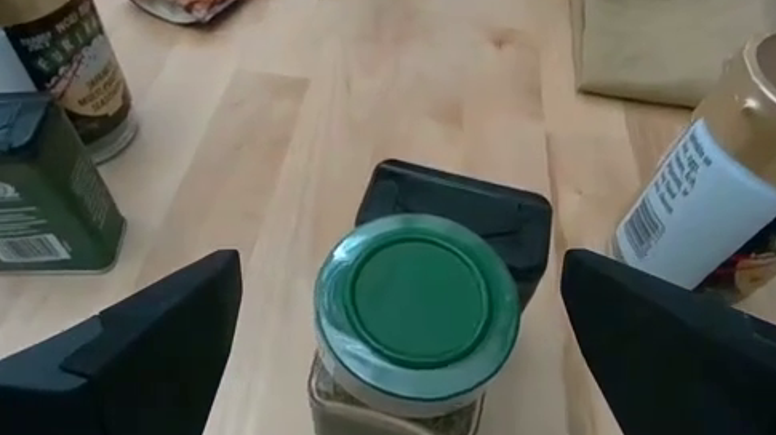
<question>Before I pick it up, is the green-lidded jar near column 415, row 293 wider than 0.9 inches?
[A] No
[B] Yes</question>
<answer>[B] Yes</answer>
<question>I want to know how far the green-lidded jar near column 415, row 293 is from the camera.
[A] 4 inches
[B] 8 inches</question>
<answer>[A] 4 inches</answer>
